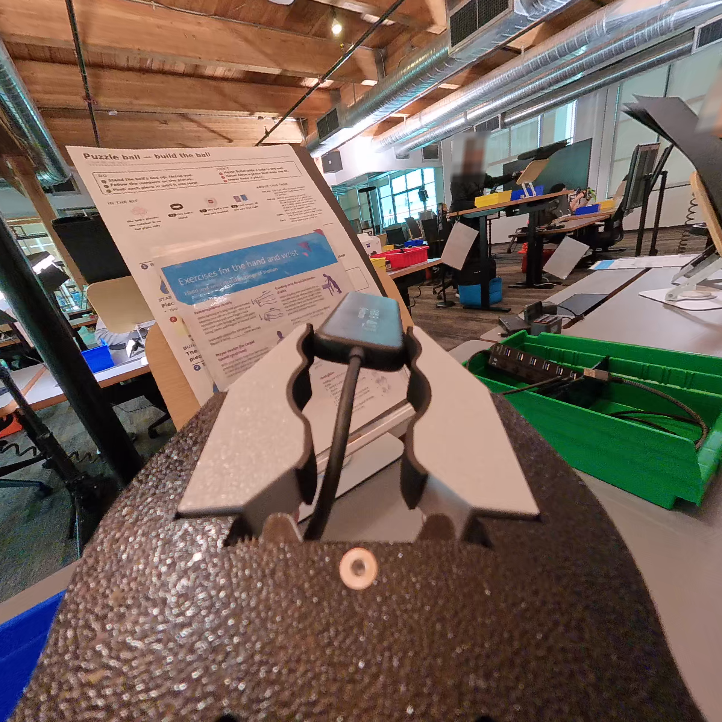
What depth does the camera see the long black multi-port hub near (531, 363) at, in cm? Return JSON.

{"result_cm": 51}

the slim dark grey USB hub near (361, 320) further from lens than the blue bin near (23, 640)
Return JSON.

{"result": false}

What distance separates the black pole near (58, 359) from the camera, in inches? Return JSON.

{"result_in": 21}

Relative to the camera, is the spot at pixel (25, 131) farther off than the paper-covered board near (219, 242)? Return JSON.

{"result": true}

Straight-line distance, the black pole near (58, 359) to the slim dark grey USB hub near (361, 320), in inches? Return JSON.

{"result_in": 25}

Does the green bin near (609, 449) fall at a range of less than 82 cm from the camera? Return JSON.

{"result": true}

